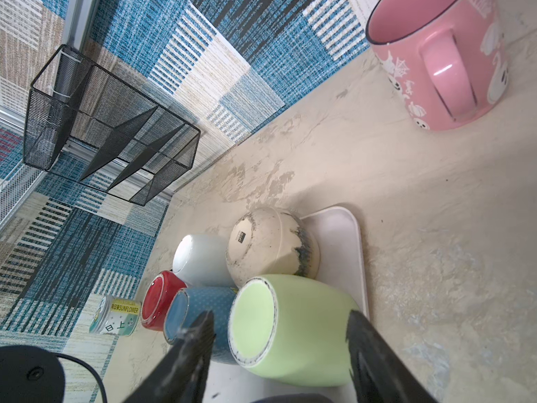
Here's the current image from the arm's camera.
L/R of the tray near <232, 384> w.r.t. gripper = Left
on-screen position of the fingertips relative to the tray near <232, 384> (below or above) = Above
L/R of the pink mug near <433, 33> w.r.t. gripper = Right
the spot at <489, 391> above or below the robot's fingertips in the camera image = Below
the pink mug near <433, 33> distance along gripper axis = 5.3 inches
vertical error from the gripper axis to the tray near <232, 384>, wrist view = Down: 9.9 inches
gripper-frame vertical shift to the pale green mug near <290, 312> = Down: 2.3 inches
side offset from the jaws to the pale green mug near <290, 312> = Right: 0.2 inches
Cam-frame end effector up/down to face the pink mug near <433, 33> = Up
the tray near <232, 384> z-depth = 11.8 inches
